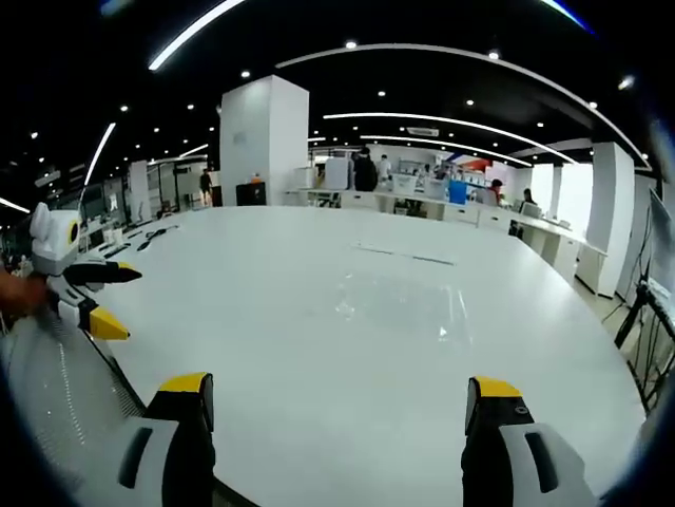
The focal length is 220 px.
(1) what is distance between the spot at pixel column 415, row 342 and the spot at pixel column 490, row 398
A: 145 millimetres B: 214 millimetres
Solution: B
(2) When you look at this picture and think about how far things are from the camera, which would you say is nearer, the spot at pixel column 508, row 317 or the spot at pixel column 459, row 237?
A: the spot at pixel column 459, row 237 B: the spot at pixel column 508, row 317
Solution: B
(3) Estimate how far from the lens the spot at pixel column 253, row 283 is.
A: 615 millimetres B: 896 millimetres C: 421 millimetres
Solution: C
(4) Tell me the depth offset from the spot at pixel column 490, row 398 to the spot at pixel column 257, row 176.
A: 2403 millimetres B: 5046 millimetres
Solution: A
